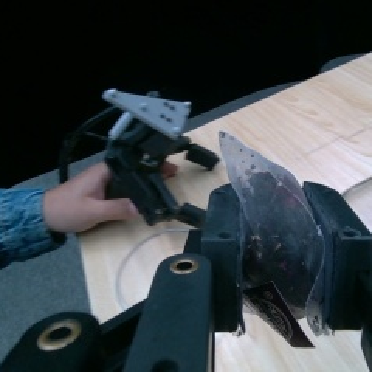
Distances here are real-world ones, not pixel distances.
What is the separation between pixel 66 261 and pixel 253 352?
1.131m

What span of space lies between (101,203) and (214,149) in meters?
0.171

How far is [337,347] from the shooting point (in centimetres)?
24.7

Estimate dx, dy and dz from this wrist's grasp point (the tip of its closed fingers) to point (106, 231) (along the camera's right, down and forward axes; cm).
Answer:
(-11.8, 4.7, 30.3)

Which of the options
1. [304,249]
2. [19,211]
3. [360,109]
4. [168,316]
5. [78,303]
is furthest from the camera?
[78,303]

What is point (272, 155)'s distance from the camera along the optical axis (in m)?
0.427

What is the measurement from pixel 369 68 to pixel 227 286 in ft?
1.840

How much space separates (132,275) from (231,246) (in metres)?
0.303

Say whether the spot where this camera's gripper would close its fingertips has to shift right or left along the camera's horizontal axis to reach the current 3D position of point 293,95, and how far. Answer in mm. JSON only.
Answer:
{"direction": "right", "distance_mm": 142}

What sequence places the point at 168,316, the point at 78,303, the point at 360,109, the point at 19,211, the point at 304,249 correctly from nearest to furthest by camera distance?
the point at 168,316 < the point at 304,249 < the point at 19,211 < the point at 360,109 < the point at 78,303

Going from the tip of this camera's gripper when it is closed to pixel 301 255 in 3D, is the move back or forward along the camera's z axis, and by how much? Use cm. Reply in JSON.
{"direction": "back", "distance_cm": 2.7}

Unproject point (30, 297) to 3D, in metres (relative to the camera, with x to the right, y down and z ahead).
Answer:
(-0.509, 0.370, 1.221)

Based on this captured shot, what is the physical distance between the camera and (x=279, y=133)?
1.484 feet

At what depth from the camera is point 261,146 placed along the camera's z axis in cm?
44.6

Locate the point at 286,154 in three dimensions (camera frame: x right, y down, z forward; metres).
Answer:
(0.129, -0.041, 0.420)

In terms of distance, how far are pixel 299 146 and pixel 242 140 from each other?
82 mm

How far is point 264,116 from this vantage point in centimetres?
49.2

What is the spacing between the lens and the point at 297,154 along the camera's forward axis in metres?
0.414

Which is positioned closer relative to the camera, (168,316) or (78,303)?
(168,316)

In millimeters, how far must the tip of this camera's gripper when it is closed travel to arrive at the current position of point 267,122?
392

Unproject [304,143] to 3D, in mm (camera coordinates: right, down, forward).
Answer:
(156, -56, 424)

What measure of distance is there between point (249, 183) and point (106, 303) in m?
0.293

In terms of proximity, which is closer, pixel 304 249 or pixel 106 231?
pixel 304 249

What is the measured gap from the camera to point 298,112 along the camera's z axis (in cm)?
47.6

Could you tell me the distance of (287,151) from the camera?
424 mm

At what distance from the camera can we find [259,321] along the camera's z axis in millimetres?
282

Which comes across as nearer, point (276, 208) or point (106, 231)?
point (276, 208)
